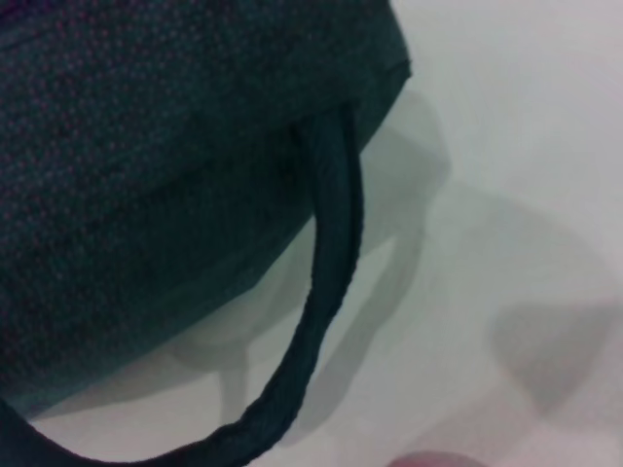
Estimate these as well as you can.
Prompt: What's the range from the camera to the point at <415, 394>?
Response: The point at <415, 394> appears at a camera distance of 26.4 cm.

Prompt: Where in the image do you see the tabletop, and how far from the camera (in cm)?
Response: <527, 175>, 30.1 cm

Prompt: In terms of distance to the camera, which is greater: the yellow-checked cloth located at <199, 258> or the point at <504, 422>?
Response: I don't see any yellow-checked cloth in this image.

